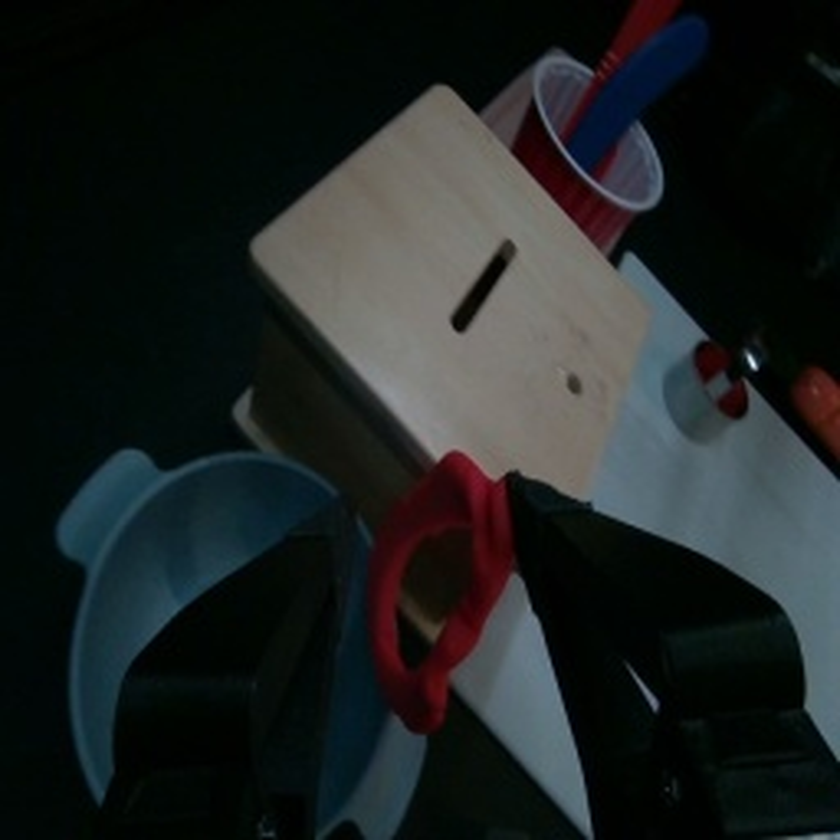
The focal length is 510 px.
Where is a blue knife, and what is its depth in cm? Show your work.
Pixel: (667, 57)
Opposite edges: (620, 70), (652, 102)
Size in the image = sqrt((652 - 620)^2 + (102 - 70)^2) = 45 px
Actual size ≈ 3.0 cm
Depth = focal length * actual size / size in the image = 510 * 3.0 / 45 = 34.0 cm
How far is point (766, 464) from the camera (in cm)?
47.9
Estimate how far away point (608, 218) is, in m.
0.351
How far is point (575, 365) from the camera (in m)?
0.264
